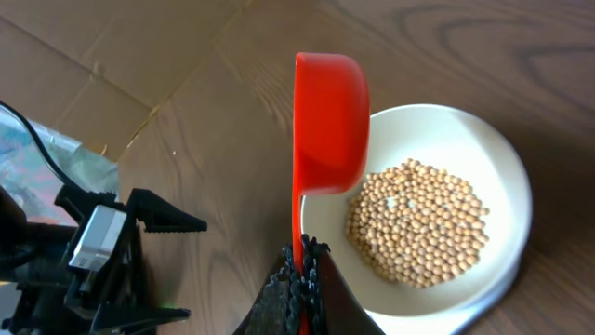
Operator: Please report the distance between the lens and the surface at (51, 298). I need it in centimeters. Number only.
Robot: 27.8
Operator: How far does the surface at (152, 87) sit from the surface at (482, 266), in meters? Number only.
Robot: 0.890
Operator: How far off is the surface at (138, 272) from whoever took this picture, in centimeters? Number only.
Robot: 56.0
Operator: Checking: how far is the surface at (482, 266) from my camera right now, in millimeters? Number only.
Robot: 222
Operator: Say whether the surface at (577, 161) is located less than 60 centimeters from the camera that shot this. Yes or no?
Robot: Yes.
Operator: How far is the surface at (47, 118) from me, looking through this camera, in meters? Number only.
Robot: 0.800
